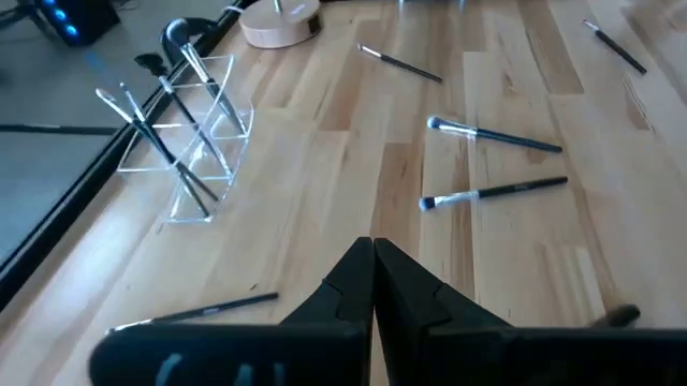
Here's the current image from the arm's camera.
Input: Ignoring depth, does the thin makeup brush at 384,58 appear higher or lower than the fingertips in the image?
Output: higher
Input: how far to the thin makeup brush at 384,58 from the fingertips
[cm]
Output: 44.7 cm
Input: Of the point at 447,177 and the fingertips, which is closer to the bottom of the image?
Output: the fingertips
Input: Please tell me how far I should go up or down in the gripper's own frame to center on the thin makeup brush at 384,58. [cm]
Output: up by 7.2 cm
